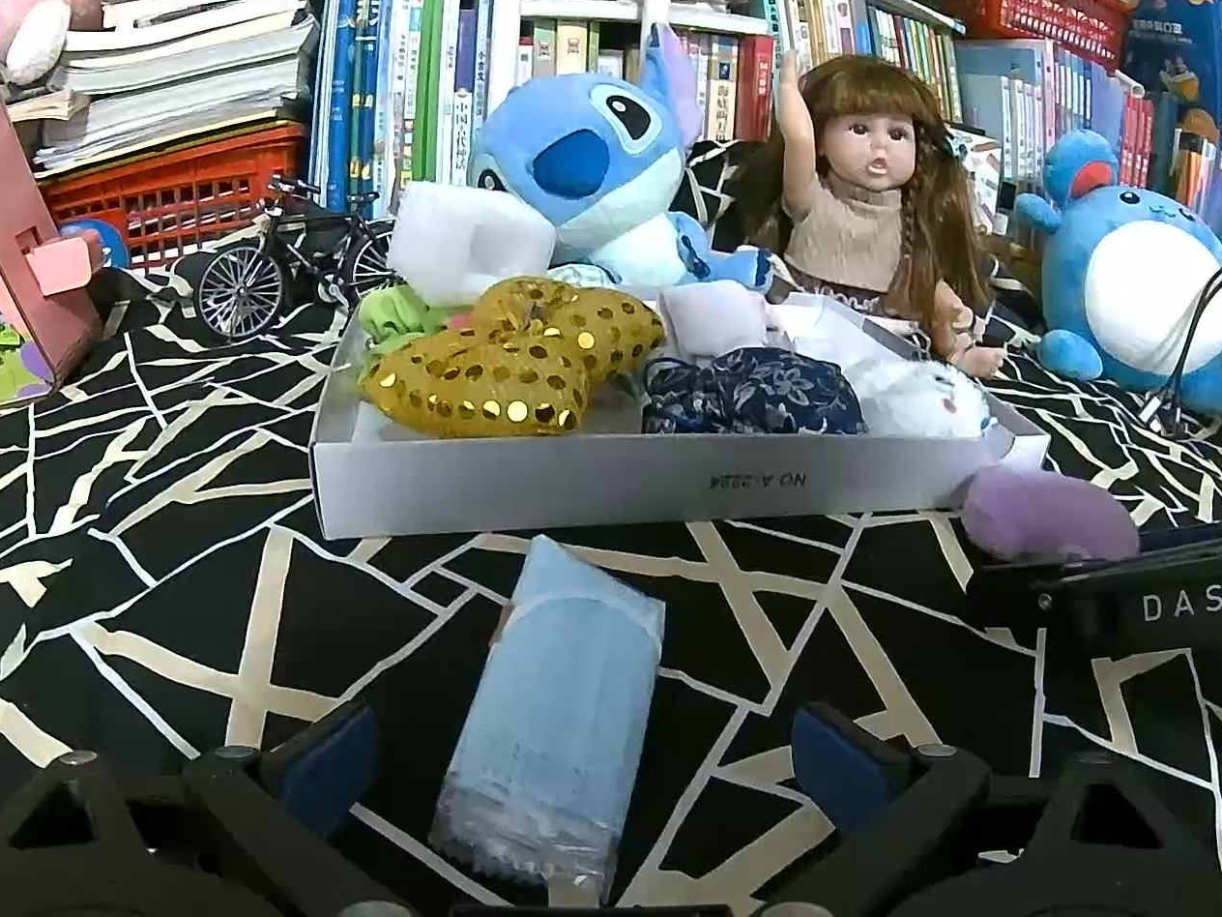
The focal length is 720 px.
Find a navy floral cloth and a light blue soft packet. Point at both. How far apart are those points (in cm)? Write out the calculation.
Navy floral cloth: at (750, 397), depth: about 26.5 cm
Light blue soft packet: at (557, 701), depth: about 15.0 cm
Difference in the image plane: about 11.0 cm
Depth difference = 26.5 - 15.0 = 11.5 cm
Straight-line distance = sqrt(difference in the image plane^2 + depth difference^2) = sqrt(11.0^2 + 11.5^2) = 15.9 cm
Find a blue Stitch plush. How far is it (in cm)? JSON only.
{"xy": [586, 169], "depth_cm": 38.3}
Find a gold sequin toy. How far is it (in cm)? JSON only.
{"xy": [499, 372], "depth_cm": 22.2}
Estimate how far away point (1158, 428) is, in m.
0.401
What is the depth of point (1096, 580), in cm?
14.8
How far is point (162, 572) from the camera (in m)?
0.204
